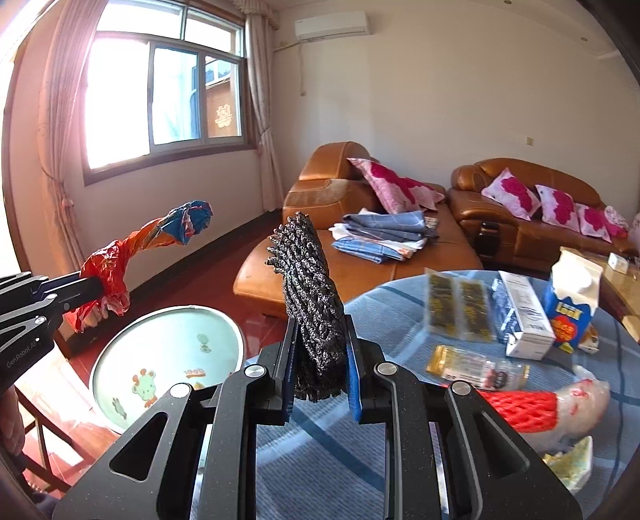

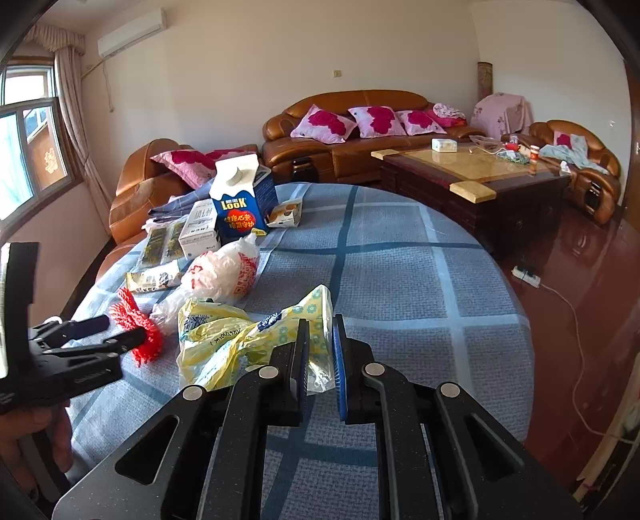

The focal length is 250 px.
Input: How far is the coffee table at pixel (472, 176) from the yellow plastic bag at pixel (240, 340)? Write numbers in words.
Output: One hundred eleven centimetres.
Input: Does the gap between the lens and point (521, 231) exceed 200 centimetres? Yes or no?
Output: No.
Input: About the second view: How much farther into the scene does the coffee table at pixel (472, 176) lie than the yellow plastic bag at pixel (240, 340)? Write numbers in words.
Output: Seventy-five centimetres.
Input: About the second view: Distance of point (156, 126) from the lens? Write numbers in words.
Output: One hundred ninety-three centimetres.
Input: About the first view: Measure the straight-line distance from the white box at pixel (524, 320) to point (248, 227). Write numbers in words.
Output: Two hundred fifty-three centimetres.
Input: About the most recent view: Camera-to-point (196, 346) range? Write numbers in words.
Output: Fourteen centimetres.
